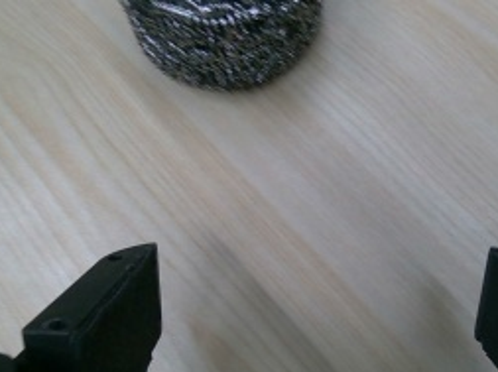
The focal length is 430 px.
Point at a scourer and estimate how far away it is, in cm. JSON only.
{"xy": [223, 38], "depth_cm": 11.1}
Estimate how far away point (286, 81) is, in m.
0.132
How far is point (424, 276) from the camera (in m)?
0.116
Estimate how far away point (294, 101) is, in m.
0.130
